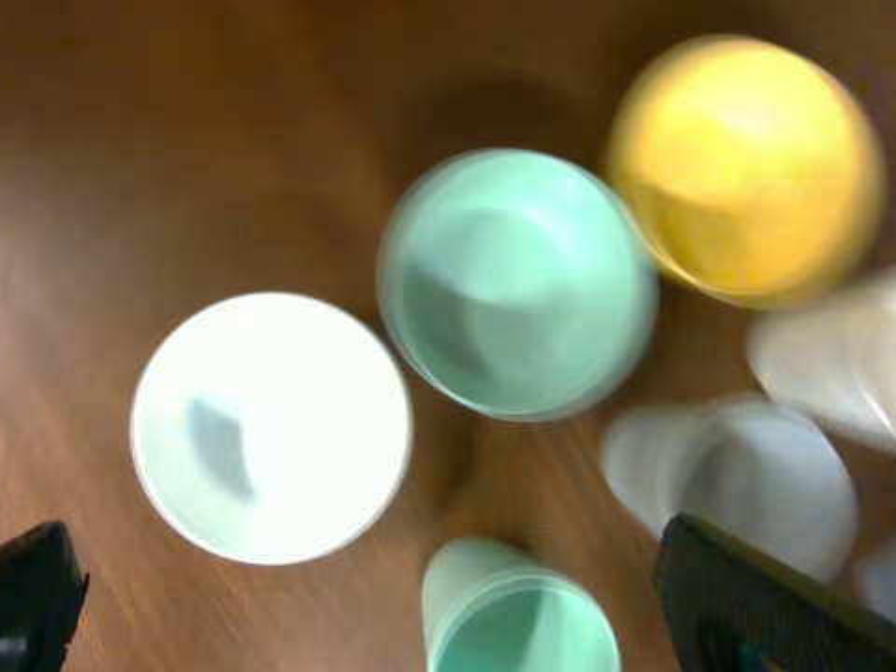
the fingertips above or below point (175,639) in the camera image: above
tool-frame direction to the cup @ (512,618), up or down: down
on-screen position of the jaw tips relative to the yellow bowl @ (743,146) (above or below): below
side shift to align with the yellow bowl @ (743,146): 200mm to the right
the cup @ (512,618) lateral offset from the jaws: 59mm to the right
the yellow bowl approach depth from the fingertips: 270mm
